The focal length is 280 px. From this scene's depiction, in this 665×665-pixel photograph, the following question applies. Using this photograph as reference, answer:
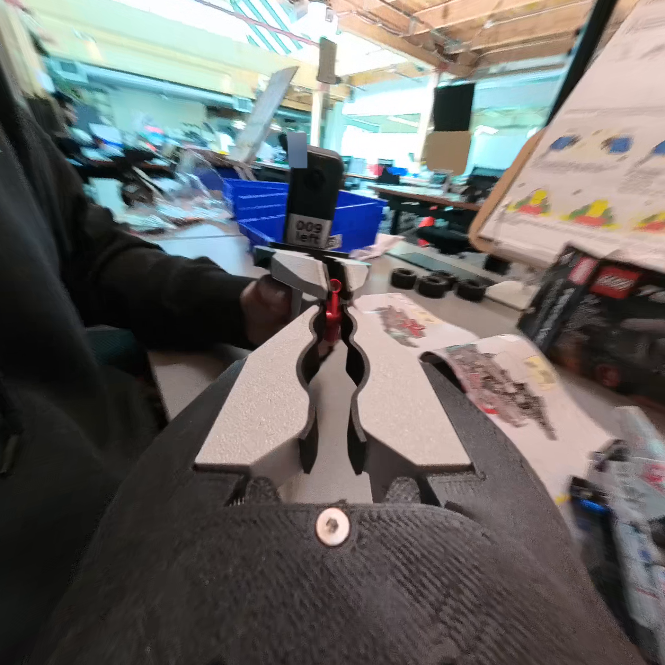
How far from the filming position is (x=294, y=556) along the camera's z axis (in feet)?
0.151

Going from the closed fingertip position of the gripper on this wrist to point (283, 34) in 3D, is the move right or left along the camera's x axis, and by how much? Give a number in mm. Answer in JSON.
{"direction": "left", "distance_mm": 851}

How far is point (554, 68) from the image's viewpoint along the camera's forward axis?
4.822m

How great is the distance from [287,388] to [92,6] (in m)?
6.951

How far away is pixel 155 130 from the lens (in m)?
4.378

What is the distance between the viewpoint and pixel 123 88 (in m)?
4.460

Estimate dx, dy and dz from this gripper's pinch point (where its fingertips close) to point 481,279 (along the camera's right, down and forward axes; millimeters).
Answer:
(352, -111, 504)

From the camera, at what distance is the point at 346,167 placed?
145.39 inches

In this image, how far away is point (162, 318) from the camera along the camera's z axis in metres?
0.292

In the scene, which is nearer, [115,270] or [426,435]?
[426,435]

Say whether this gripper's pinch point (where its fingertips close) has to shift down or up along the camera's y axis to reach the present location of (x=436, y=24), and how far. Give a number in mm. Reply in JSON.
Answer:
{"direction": "up", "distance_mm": 5467}

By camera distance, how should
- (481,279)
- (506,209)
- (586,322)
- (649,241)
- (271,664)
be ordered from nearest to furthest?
(271,664)
(586,322)
(649,241)
(506,209)
(481,279)

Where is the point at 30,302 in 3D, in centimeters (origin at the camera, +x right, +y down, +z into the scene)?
(-16.0, -1.6, 14.8)

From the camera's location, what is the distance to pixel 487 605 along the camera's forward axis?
4.1cm

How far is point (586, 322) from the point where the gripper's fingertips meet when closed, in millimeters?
359

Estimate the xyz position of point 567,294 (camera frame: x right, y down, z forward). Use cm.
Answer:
(30.1, -4.9, 35.8)

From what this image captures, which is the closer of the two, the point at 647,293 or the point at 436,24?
the point at 647,293

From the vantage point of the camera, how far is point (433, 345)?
1.197ft

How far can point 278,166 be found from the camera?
137.28 inches

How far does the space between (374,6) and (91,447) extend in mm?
7046

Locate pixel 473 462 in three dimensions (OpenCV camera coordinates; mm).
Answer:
(32, 30, 64)

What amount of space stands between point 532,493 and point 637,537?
143mm

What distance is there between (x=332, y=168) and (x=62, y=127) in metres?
3.706

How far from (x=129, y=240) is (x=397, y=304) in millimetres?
378

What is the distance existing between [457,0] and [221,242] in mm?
7027

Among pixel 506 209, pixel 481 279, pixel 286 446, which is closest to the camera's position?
pixel 286 446

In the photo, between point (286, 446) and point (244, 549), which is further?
point (286, 446)
